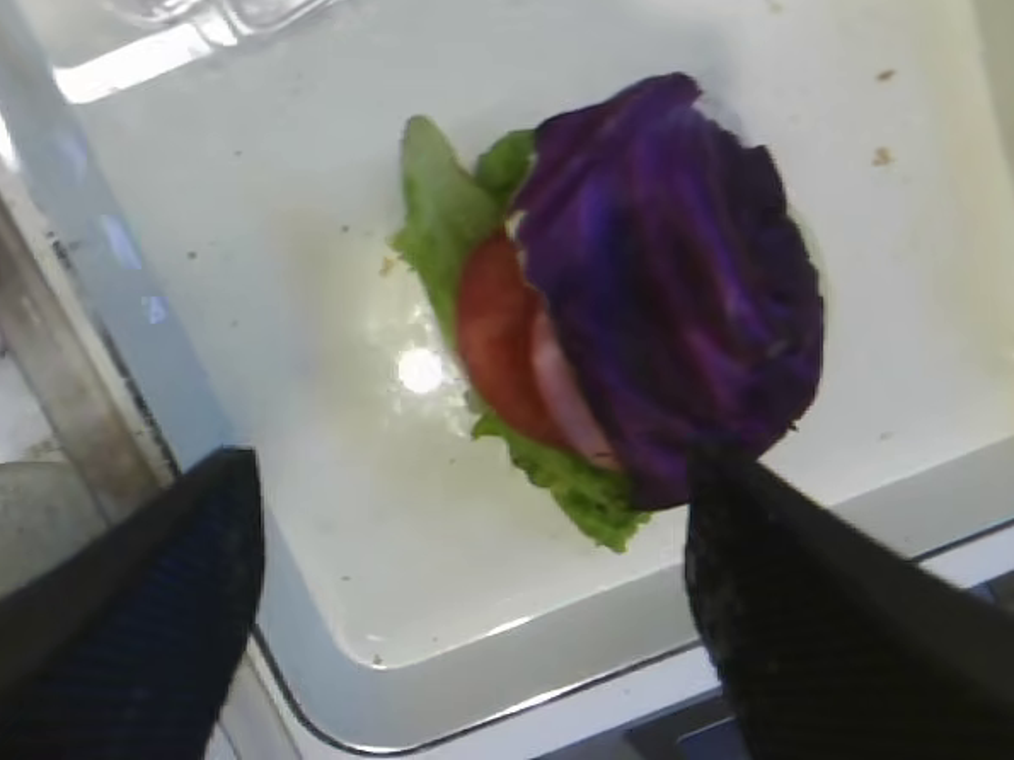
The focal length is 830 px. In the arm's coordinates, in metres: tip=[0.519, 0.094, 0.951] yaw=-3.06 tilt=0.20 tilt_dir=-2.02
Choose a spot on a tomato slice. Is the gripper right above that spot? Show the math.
Tomato slice: pixel (495, 339)
Going straight down, the gripper lands at: (427, 330)
Offset right in the picture ≈ 0.015 m
Offset up in the picture ≈ 0.006 m
Picture right, in the arm's axes = (cos(yaw), sin(yaw)) = (cos(-3.06), sin(-3.06)) = (-0.997, -0.082)
Picture up, in the arm's axes = (-sin(yaw), cos(yaw)) = (0.082, -0.997)
Move = offset right × picture right + offset up × picture up = 0.015 × (-0.997, -0.082) + 0.006 × (0.082, -0.997) = (-0.014, -0.007) m
New position = tip + move = (0.519, 0.094) + (-0.014, -0.007) = (0.505, 0.087) m
Length of the move = √((-0.014)² + (-0.007)²) = 0.016 m
Lined up (within 0.02 m)? 0.016 < 0.02, so yes
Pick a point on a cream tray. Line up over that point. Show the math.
Cream tray: pixel (351, 506)
Going straight down, the gripper lands at: (427, 330)
Offset right in the picture ≈ -0.022 m
Offset up in the picture ≈ -0.052 m
Picture right, in the arm's axes = (cos(yaw), sin(yaw)) = (cos(-3.06), sin(-3.06)) = (-0.997, -0.082)
Picture up, in the arm's axes = (-sin(yaw), cos(yaw)) = (0.082, -0.997)
Move = offset right × picture right + offset up × picture up = -0.022 × (-0.997, -0.082) + (-0.052) × (0.082, -0.997) = (0.018, 0.054) m
New position = tip + move = (0.519, 0.094) + (0.018, 0.054) = (0.537, 0.148) m
Length of the move = √(0.018² + 0.054²) = 0.057 m
Lined up to begin with (within 0.02 m)? 0.057 ≥ 0.02, so no
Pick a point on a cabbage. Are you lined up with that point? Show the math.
Cabbage: pixel (674, 283)
Going straight down, the gripper lands at: (427, 330)
Offset right in the picture ≈ 0.050 m
Offset up in the picture ≈ 0.022 m
Picture right, in the arm's axes = (cos(yaw), sin(yaw)) = (cos(-3.06), sin(-3.06)) = (-0.997, -0.082)
Picture up, in the arm's axes = (-sin(yaw), cos(yaw)) = (0.082, -0.997)
Move = offset right × picture right + offset up × picture up = 0.050 × (-0.997, -0.082) + 0.022 × (0.082, -0.997) = (-0.048, -0.026) m
New position = tip + move = (0.519, 0.094) + (-0.048, -0.026) = (0.471, 0.068) m
Length of the move = √((-0.048)² + (-0.026)²) = 0.055 m
Lined up (within 0.02 m)? 0.055 ≥ 0.02, so no
